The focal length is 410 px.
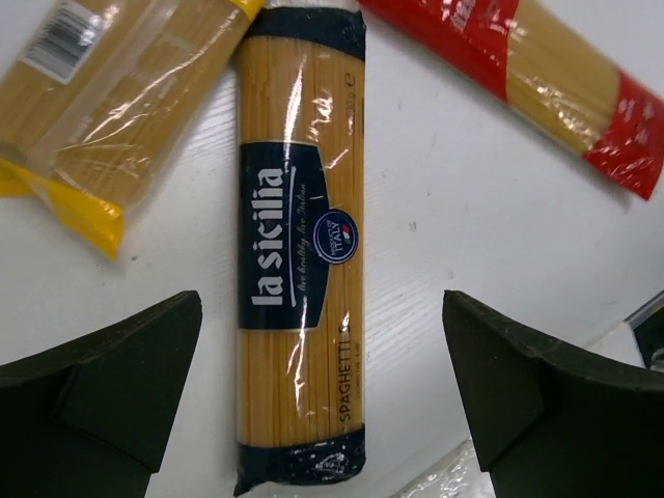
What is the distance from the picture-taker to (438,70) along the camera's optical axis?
0.290 m

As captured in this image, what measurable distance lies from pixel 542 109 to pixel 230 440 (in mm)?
310

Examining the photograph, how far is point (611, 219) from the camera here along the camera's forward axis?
0.346 m

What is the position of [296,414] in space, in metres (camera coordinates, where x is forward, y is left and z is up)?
(0.222, 0.021, -0.088)

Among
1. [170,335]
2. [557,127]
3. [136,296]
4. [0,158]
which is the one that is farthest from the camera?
[557,127]

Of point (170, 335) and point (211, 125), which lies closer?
point (170, 335)

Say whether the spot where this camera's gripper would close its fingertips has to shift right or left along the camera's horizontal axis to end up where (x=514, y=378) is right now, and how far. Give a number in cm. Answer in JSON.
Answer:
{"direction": "right", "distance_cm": 4.6}

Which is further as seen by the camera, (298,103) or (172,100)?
(298,103)

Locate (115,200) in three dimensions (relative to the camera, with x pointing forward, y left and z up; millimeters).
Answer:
(192, 105, 26)

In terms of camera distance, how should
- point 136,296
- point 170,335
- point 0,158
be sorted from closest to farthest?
1. point 170,335
2. point 0,158
3. point 136,296

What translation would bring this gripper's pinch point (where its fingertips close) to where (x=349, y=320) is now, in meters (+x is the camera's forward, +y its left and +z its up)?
(0.088, -0.014, -0.022)

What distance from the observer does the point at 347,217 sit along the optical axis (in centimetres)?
24.1

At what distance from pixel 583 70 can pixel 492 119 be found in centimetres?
7.6

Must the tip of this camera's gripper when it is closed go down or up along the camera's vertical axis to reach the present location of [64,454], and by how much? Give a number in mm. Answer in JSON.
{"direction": "down", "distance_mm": 22}

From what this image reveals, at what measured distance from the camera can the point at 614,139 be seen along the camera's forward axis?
0.311 metres

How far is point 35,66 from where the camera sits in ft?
0.613

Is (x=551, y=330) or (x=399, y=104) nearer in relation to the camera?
(x=399, y=104)

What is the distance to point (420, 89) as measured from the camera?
285 mm

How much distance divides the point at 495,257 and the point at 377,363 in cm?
12.1

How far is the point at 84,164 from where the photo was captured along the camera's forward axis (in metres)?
0.186

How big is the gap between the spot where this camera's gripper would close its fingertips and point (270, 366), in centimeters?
8.9

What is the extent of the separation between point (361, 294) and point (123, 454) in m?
0.167

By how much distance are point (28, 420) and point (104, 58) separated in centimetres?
18.5

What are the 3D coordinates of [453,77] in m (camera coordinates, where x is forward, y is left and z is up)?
(0.294, -0.087, 0.130)

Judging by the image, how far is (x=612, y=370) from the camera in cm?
7.3

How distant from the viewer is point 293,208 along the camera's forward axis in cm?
22.3

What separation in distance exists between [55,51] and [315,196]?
142 mm
